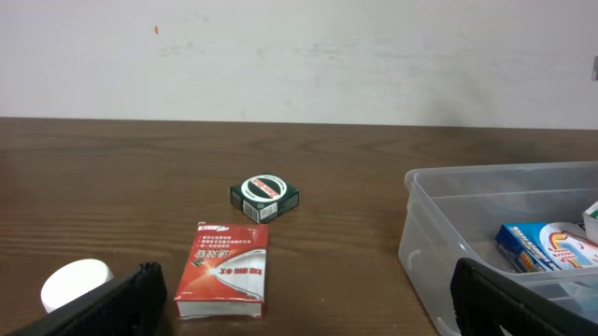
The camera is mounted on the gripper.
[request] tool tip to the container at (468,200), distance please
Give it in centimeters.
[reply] It measures 28.1 cm.
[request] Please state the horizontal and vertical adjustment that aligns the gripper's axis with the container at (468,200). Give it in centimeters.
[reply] The alignment correction needed for the container at (468,200) in the gripper frame is 17.4 cm to the right and 9.6 cm down.
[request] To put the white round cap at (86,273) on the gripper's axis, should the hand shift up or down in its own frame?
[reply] To aim directly at the white round cap at (86,273), the end effector must shift, in its own frame, down.
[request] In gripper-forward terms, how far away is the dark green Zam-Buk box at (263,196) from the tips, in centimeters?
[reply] 24.0 cm.
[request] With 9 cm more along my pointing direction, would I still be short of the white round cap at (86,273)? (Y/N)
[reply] N
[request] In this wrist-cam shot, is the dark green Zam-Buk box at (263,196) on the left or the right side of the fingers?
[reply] I'd say left.
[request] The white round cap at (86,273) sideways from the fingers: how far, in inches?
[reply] Roughly 4.6 in to the left for the white round cap at (86,273).
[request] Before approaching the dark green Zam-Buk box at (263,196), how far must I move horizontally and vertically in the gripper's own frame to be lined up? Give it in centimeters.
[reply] Aligning the claw with the dark green Zam-Buk box at (263,196) in the gripper's frame takes 4.6 cm to the left and 11.7 cm down.
